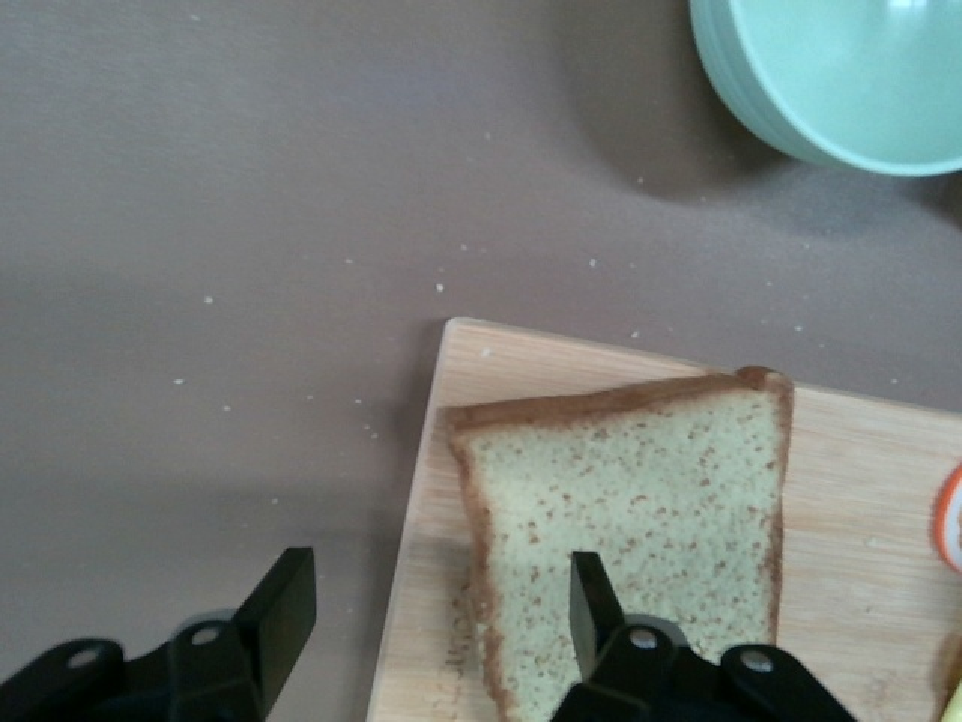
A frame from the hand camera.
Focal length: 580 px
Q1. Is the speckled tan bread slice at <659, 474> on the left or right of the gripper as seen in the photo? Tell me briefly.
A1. My answer: right.

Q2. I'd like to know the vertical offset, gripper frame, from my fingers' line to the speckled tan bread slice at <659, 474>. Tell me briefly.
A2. Shift 1.9 centimetres up to line up.

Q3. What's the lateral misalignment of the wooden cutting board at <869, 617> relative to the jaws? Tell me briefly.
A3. Estimate: 16.9 centimetres to the right.

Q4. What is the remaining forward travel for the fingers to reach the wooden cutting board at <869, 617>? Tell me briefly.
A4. Something like 6.5 centimetres.

